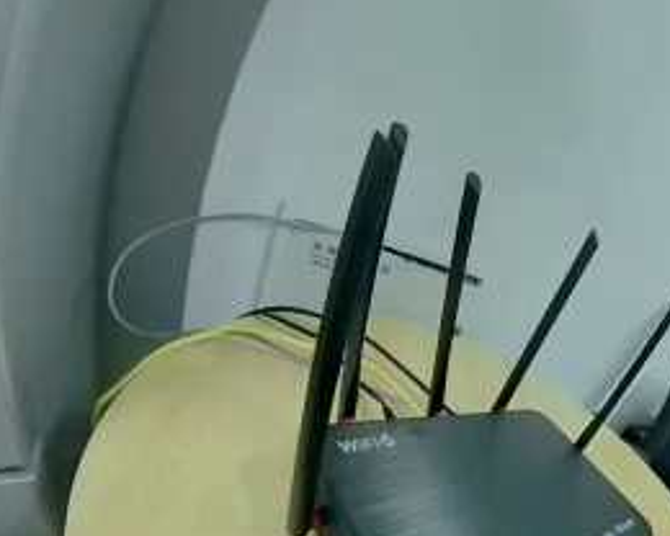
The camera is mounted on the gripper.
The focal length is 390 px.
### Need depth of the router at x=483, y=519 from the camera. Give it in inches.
~7.6 inches

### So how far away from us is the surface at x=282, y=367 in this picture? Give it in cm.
~37.8 centimeters

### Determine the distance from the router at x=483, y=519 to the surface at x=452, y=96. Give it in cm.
~49.4 centimeters

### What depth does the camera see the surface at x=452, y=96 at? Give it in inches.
~19.8 inches

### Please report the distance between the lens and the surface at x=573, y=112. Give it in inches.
~20.2 inches

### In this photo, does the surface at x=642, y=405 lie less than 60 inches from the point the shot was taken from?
yes

